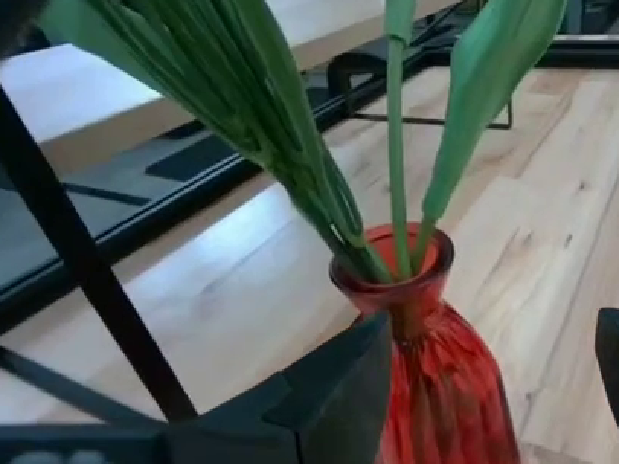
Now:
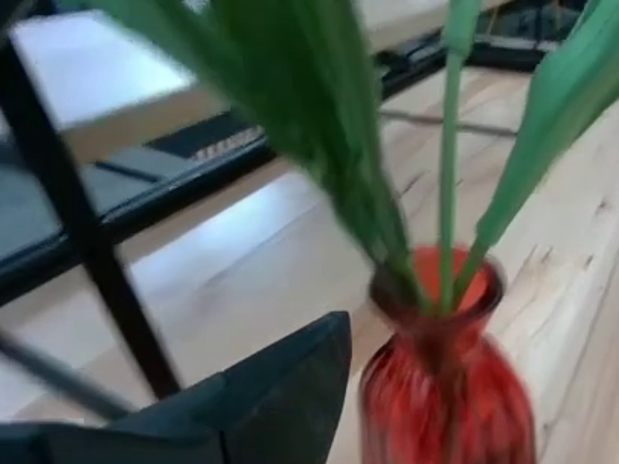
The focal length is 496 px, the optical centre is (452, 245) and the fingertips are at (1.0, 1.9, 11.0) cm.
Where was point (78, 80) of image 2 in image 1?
[53, 102]
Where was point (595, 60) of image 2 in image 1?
[492, 37]
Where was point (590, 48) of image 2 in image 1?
[488, 25]
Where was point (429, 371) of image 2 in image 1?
[394, 340]
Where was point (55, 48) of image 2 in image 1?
[30, 77]
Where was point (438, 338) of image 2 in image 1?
[398, 307]
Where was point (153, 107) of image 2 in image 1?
[122, 120]
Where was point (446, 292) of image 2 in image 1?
[403, 265]
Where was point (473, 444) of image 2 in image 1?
[443, 408]
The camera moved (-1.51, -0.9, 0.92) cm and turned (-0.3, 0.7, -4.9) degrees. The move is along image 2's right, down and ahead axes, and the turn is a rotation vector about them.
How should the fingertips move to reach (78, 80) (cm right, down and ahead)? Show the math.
Same point in image 1: (53, 102)
Lens distortion: small
With the camera's turn undone = (53, 102) rotated by (0.3, -0.7, 4.9) degrees = (56, 64)
Shift in x = 56 - 78 = -22 px
Pixels from centre = 56 - 452 = -396 px
Depth = (focal length * move right - pixels from centre * move ahead) / shift = (496 * (-1.51) - (-396) * 0.92) / (-22) = (-748.96 - (-364.32)) / (-22) = -384.64 / (-22) = 17.5 cm
Right of the camera: about -13.4 cm
Down from the camera: about -5.9 cm
From the fingertips = (right, down, depth) - fingertips = (-13.4, -5.9, 17.5) - (1.0, 1.9, 11.0) = (-14.4, -7.8, 6.5) cm
Between the fingers? no
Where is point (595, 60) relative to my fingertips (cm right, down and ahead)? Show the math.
Same point in image 1: (492, 37)
Lens distortion: small
With the camera's turn undone = (492, 37) rotated by (0.3, -0.7, 4.9) degrees = (504, 38)
Shift in x = 504 - 595 = -91 px
Pixels from centre = 504 - 452 = 52 px
Depth = (focal length * move right - pixels from centre * move ahead) / shift = (496 * (-1.51) - 52 * 0.92) / (-91) = (-748.96 - 47.84) / (-91) = -796.8 / (-91) = 8.8 cm
Right of the camera = (x - centre x) * depth / focal length = (595 - 452) * 8.8 / 496 = 2.5 cm
Down from the camera = (y - centre y) * depth / focal length = (60 - 245) * 8.8 / 496 = -3.3 cm
From the fingertips = (right, down, depth) - fingertips = (2.5, -3.3, 8.8) - (1.0, 1.9, 11.0) = (1.5, -5.2, -2.2) cm
Between the fingers? no
